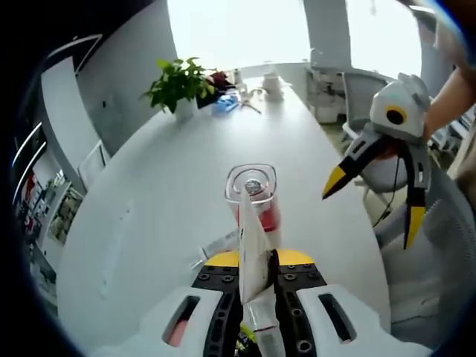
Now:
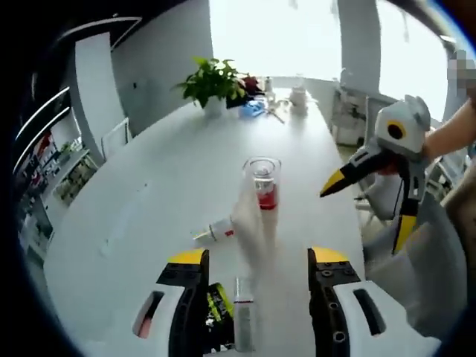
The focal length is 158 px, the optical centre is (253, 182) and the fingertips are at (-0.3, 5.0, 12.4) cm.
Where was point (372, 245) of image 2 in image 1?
[384, 233]
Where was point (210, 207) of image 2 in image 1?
[200, 225]
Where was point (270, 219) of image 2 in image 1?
[275, 239]
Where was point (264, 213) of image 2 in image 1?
[268, 235]
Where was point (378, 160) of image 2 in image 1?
[376, 147]
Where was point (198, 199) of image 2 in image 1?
[185, 217]
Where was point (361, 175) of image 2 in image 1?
[361, 166]
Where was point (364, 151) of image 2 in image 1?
[361, 140]
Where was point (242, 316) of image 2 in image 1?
[267, 343]
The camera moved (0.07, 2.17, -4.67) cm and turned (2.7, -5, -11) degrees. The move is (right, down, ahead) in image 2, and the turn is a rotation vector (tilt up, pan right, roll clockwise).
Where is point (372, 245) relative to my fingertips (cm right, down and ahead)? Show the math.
In image 1: (384, 233)
Lens distortion: too large to triangulate
Depth ~ 21.7 cm
Right of the camera ~ 22.5 cm
Down from the camera ~ 11.9 cm
Offset = (right, down, depth) - fingertips = (22.5, 11.9, 21.7) - (-0.3, 5.0, 12.4) = (22.8, 6.9, 9.3) cm
Between the fingers? no
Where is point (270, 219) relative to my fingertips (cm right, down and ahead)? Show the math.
In image 1: (275, 239)
Lens distortion: small
Without the rotation = (275, 239) rotated by (-2.7, 5, 11) degrees = (277, 253)
Disparity in y = 253 - 219 = 34 px
Pixels from centre = 253 - 182 = 71 px
Depth = (focal length * move down - pixels from centre * move ahead) / disparity = (158 * 2.17 - 71 * (-4.67)) / 34 = (342.86 - (-331.57)) / 34 = 674.43 / 34 = 19.8 cm
Right of the camera = (x - centre x) * depth / focal length = (270 - 253) * 19.8 / 158 = 2.1 cm
Down from the camera = (y - centre y) * depth / focal length = (219 - 182) * 19.8 / 158 = 4.6 cm
Offset = (right, down, depth) - fingertips = (2.1, 4.6, 19.8) - (-0.3, 5.0, 12.4) = (2.4, -0.4, 7.4) cm
Between the fingers? no
